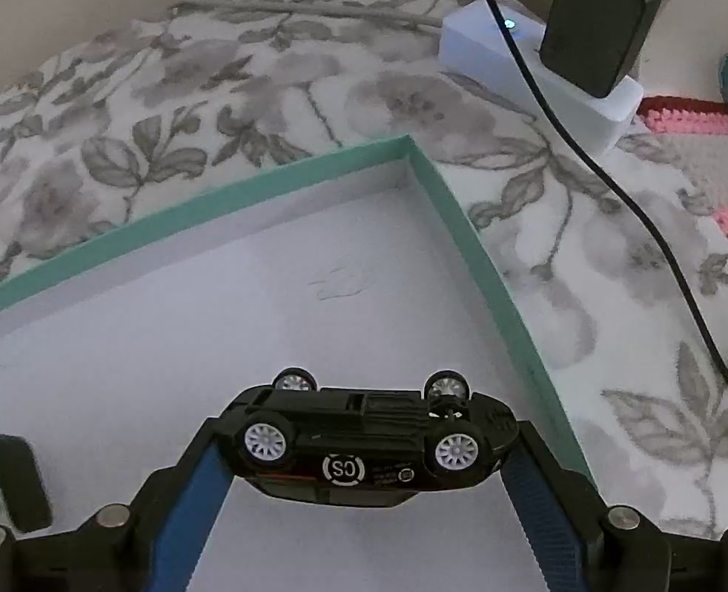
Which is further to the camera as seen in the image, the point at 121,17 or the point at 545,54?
the point at 121,17

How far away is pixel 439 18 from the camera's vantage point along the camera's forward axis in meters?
0.273

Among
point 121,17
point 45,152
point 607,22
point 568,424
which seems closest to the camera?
point 568,424

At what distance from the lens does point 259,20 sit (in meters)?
0.283

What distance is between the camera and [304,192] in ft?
0.610

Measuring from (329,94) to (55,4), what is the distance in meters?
0.318

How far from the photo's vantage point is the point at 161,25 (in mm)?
295

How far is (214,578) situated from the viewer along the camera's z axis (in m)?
0.134

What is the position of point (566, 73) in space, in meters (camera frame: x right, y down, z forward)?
(0.102, -0.113, 0.196)

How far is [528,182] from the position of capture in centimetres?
20.5

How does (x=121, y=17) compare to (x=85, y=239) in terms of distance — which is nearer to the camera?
(x=85, y=239)

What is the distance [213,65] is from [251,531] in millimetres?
267

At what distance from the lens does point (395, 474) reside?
94 mm

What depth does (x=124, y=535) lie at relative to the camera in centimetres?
6.4

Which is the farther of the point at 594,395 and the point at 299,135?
the point at 299,135

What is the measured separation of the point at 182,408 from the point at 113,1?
0.392m

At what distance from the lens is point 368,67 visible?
9.67 inches

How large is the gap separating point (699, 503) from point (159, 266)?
0.833 feet

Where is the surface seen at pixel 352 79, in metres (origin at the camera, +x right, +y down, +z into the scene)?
(-0.007, -0.124, 0.241)

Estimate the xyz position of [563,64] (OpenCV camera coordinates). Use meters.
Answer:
(0.100, -0.117, 0.193)

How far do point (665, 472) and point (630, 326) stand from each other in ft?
0.209

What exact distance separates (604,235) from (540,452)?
5.47 inches

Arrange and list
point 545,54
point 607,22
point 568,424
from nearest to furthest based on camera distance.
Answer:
point 568,424
point 607,22
point 545,54
